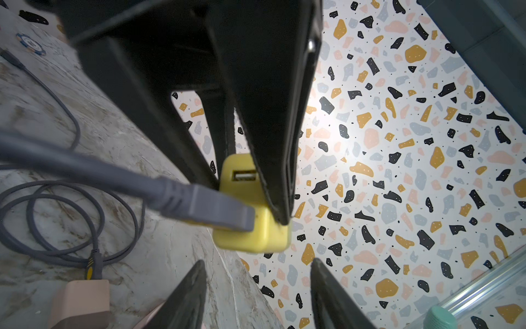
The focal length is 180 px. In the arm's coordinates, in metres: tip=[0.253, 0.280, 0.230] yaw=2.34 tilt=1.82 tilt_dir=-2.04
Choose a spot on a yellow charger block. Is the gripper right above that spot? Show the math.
Yellow charger block: at (269, 239)
Going straight down, the gripper lands: below the image
Error right in the image ~ -0.017 m
Error up in the image ~ -0.023 m (as if seen from straight overhead; perspective puts the point's pixel above the landing spot)
Image right, in the arm's axes = (cos(yaw), sin(yaw)) = (cos(2.34), sin(2.34)) = (-0.696, 0.718)
Image up, in the arm's axes = (-sin(yaw), cos(yaw)) = (-0.718, -0.696)
Move = error right * image right + error up * image up = -0.017 * (-0.696, 0.718) + (-0.023) * (-0.718, -0.696) = (0.028, 0.004) m
Goal = tip + move = (0.253, 0.280) + (0.028, 0.004) = (0.281, 0.284) m
Distance to move = sqrt(0.028**2 + 0.004**2) = 0.028 m
Lined up (within 0.02 m)? 0.028 >= 0.02, so no
